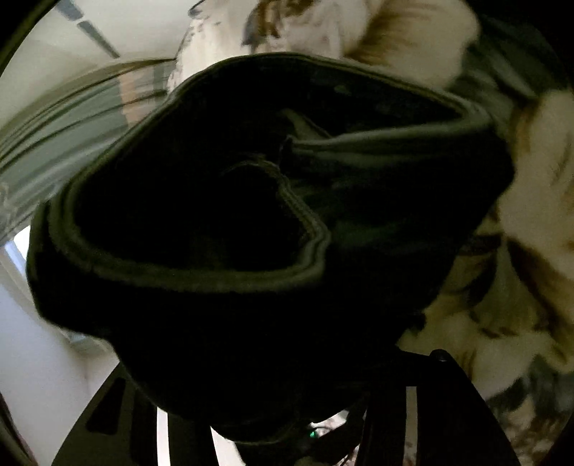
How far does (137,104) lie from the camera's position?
0.87 metres

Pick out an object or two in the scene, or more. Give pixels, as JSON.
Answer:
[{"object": "pants", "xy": [251, 304]}]
